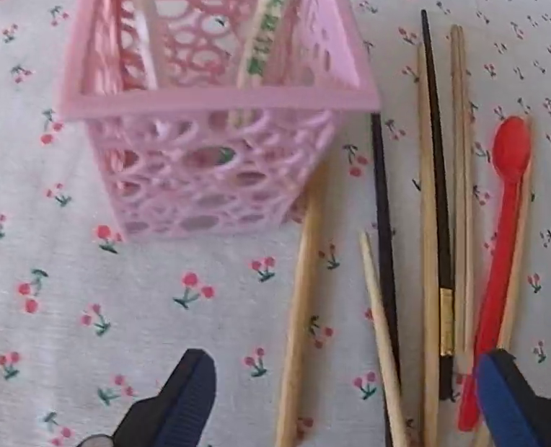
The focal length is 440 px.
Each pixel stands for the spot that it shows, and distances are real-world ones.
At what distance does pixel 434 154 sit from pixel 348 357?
11.7cm

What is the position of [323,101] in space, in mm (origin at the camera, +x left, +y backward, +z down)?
(-11, -100, -29)

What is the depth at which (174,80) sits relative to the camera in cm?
18.1

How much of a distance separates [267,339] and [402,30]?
0.209 metres

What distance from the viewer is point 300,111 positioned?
10.9 centimetres

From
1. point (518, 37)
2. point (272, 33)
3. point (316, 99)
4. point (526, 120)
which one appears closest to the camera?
point (316, 99)

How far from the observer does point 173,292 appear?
0.576 feet

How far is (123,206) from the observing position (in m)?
0.145

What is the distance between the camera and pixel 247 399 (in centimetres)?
16.6

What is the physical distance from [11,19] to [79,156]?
107 mm

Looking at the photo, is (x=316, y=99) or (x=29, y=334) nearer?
(x=316, y=99)

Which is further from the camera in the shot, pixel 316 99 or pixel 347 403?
pixel 347 403

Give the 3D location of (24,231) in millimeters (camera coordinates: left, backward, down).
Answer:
(109, -170, 2)

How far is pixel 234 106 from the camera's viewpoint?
96 mm

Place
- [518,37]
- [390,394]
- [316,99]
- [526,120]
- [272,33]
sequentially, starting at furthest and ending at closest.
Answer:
[518,37], [526,120], [390,394], [272,33], [316,99]

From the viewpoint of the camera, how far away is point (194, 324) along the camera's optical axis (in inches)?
6.79

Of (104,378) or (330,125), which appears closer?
(330,125)

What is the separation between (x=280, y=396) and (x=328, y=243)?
70 mm

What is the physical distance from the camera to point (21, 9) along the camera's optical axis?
7.99 inches

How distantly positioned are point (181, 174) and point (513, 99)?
0.242 meters

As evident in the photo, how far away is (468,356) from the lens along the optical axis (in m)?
0.188

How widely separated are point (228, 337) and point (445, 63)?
0.704 ft

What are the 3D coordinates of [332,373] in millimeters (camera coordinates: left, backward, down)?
(-23, -176, 62)
